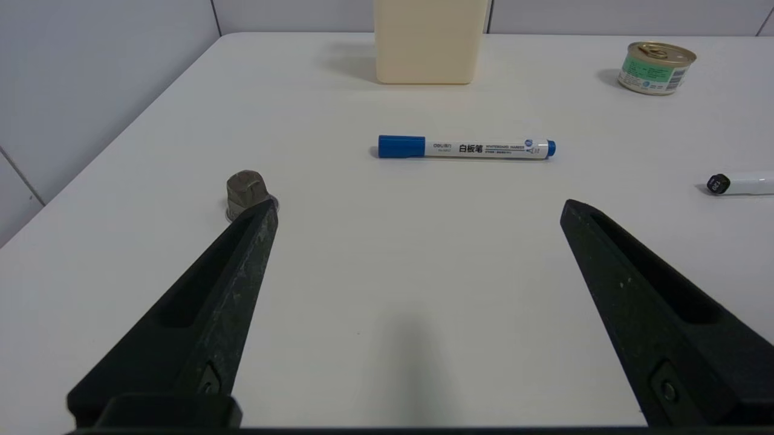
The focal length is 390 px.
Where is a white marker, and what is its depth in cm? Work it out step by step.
Location: (399, 147)
Opposite edges: (378, 146), (555, 148)
Apparent size = √((555 - 378)² + (148 - 146)²) = 177 px
Real size ≈ 14.4 cm
Depth = focal length · real size / apparent size = 390 · 14.4 / 177 = 31.7 cm
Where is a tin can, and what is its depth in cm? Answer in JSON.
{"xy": [656, 62], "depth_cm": 40.1}
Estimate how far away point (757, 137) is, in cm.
35.1
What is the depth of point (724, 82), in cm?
44.9
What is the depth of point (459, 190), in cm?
29.1
